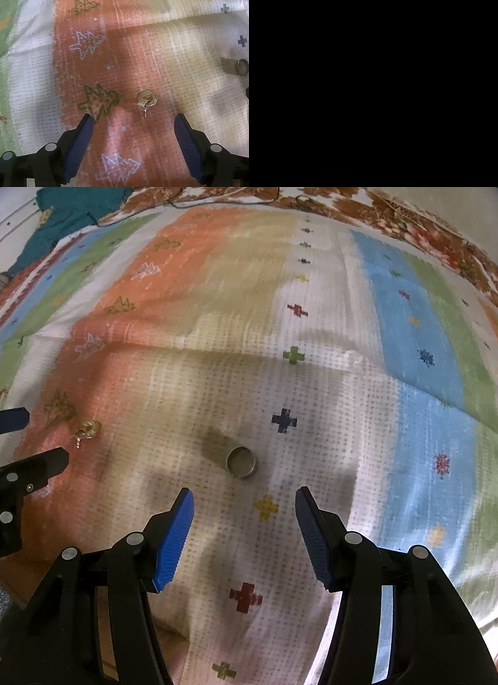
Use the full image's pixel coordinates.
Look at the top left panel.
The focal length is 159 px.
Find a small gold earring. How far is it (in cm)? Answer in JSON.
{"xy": [146, 101], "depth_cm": 15.0}
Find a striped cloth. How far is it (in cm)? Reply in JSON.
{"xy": [157, 10], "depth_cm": 18.2}
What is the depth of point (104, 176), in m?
0.12
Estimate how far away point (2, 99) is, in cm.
14.1
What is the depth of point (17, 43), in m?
0.16
